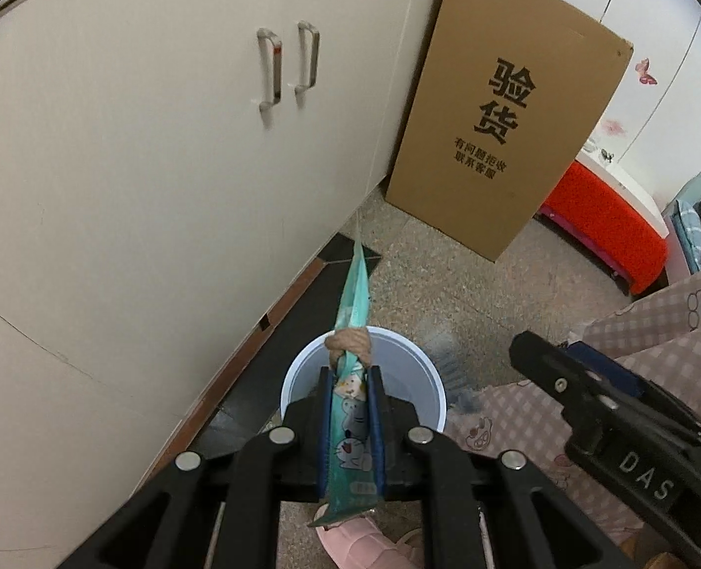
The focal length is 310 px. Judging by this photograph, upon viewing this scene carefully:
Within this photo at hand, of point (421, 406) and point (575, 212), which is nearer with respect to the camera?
point (421, 406)

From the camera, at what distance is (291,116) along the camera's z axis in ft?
1.208

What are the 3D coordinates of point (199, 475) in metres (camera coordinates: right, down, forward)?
(-0.037, 0.046, 0.056)

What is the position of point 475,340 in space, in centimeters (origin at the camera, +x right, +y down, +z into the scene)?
(35.1, 15.4, 79.1)

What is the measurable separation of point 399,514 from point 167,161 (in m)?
0.758

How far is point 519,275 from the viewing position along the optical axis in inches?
37.05

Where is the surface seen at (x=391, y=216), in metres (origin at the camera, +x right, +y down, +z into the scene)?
(0.136, -0.225, 0.986)

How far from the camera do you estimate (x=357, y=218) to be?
3.148 feet

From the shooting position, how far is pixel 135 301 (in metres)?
0.283

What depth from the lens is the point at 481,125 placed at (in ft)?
2.145

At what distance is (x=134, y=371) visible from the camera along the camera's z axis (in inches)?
12.88

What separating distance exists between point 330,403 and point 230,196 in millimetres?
334

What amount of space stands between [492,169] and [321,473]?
2.806 feet

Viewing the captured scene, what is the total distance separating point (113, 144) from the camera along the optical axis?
0.168 meters

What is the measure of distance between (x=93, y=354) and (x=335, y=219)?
64.0cm

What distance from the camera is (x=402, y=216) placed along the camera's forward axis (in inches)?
39.08

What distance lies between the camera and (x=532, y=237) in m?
1.065

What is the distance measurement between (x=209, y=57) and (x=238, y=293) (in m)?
0.394

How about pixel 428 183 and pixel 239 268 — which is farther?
pixel 428 183

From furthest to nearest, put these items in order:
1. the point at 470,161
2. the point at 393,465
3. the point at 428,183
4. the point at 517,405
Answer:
the point at 428,183
the point at 470,161
the point at 517,405
the point at 393,465

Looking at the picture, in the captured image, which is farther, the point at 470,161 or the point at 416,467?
the point at 470,161

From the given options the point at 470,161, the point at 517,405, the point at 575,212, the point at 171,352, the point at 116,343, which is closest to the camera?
the point at 116,343

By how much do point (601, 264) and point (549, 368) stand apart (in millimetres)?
1495
